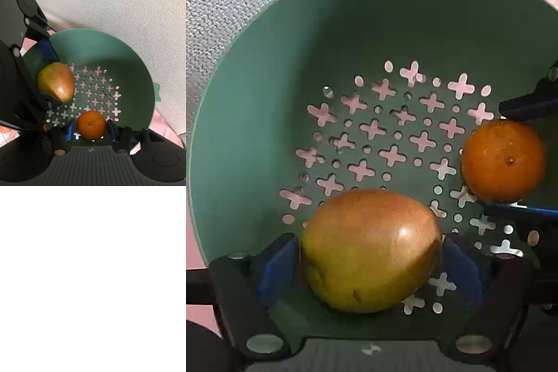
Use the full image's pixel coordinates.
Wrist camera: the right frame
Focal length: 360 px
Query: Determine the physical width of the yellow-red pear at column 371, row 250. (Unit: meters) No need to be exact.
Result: 0.05 m
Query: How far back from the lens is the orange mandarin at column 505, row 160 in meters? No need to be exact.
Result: 0.17 m
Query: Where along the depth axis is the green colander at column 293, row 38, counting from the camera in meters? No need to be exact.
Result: 0.17 m
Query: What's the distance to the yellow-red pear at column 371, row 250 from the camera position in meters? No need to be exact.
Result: 0.12 m
